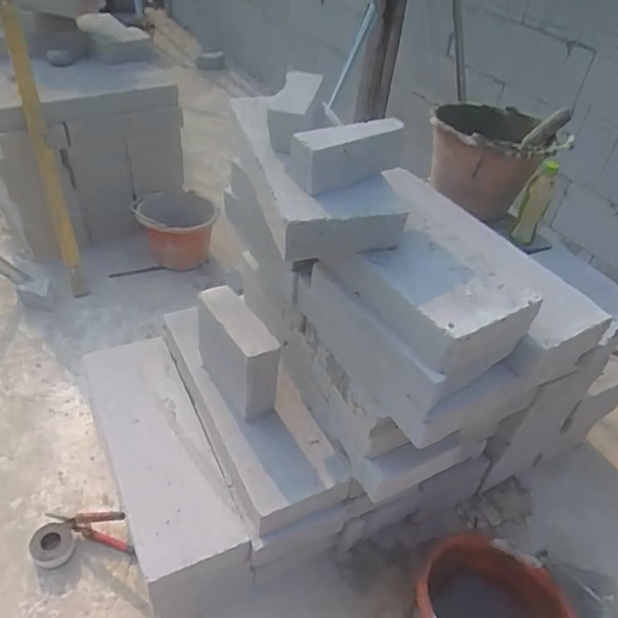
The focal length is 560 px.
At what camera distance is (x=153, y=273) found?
78.61 inches

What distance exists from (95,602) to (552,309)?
3.555 ft

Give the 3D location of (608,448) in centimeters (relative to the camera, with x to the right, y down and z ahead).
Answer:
(86.3, 40.3, 162.2)

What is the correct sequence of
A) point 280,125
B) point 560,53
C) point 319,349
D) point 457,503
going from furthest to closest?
point 560,53, point 457,503, point 319,349, point 280,125

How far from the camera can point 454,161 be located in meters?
1.244

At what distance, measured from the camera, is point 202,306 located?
1.214m

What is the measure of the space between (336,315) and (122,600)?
762 millimetres

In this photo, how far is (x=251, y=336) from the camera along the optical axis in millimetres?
1114

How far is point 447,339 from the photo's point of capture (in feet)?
2.595

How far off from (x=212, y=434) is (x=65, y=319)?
88.9cm

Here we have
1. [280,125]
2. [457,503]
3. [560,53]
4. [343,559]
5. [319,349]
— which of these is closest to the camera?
[280,125]

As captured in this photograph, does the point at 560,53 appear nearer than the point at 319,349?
No

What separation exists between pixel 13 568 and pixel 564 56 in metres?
2.148

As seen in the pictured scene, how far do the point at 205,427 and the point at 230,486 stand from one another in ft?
0.479

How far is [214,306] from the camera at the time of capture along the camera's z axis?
1.166 m

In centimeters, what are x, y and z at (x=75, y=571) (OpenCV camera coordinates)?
(-50.6, 56.8, 121.9)

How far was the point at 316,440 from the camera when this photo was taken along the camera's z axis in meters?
1.170

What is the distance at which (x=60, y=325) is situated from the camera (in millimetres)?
1822

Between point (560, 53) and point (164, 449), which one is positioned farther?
point (560, 53)

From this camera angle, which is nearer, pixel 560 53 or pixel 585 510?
pixel 585 510

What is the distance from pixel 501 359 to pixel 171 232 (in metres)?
1.304

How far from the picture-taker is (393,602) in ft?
4.051

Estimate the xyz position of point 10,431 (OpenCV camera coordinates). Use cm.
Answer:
(-78.2, 32.0, 147.5)
